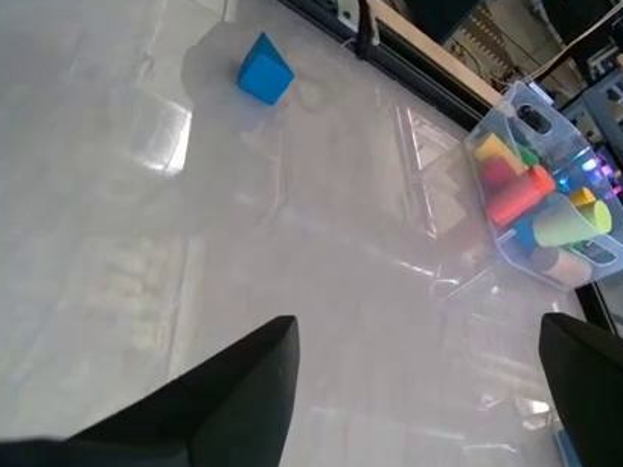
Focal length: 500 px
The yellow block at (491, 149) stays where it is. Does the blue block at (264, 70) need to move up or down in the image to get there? Down
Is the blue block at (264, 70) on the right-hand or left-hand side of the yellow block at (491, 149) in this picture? Left
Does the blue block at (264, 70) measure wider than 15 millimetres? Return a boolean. True
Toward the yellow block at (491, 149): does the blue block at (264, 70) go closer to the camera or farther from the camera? Farther
